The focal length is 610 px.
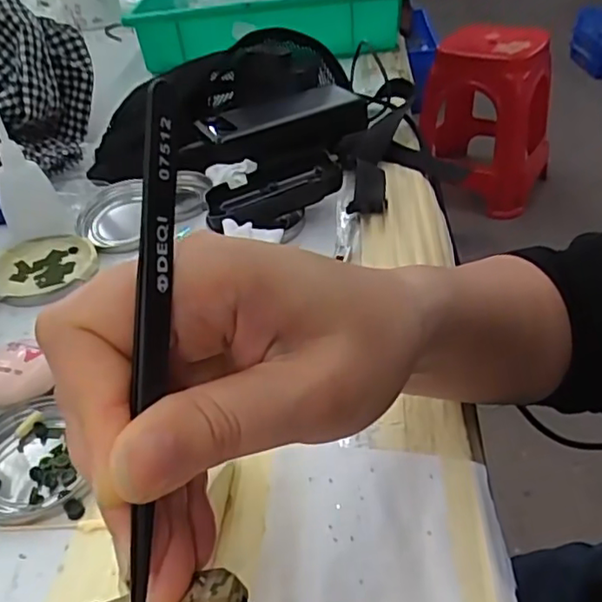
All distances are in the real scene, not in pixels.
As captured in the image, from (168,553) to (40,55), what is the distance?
561mm

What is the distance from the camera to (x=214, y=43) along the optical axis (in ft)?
2.71

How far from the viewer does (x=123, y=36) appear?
3.338ft

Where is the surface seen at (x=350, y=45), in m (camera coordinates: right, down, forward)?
(0.064, -0.330, 0.805)

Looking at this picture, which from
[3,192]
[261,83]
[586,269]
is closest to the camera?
[586,269]

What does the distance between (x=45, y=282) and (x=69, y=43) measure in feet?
0.98

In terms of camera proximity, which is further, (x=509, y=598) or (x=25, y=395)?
(x=25, y=395)

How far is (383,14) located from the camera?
0.78 meters

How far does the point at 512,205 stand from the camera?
198.4 centimetres

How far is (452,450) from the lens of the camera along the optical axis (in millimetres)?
308

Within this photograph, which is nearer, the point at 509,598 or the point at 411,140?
the point at 509,598

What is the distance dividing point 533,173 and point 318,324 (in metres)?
2.01

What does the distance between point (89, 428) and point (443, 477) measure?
0.681 ft

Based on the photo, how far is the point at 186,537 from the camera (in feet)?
0.52

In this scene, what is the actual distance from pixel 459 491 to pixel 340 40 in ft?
2.16

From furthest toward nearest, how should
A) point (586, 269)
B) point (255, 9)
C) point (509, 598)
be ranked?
point (255, 9) → point (586, 269) → point (509, 598)

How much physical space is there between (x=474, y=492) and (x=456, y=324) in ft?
0.36

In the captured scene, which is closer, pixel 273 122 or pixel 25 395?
pixel 25 395

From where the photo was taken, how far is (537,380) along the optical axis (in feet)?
1.05

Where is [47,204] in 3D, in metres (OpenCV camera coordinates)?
(-0.214, -0.081, 0.511)

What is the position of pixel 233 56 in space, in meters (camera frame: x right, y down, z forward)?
(-0.071, -0.256, 0.647)

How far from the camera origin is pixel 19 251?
0.47m

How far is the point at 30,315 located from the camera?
1.373 ft
